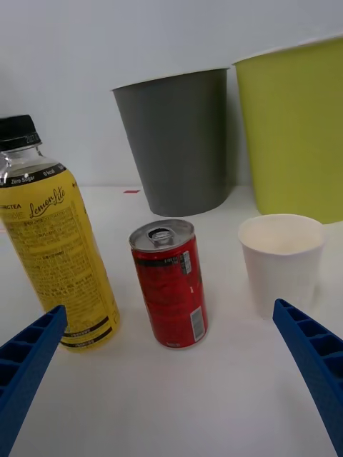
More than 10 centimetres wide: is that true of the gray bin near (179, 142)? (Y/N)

Y

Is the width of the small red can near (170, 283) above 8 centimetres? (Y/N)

N

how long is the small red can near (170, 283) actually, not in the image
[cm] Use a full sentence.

Lengthwise, the small red can near (170, 283) comes in at around 11.0 centimetres.

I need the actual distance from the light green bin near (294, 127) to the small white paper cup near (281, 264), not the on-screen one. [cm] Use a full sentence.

Measured point to point, the light green bin near (294, 127) and the small white paper cup near (281, 264) are 21.7 centimetres apart.

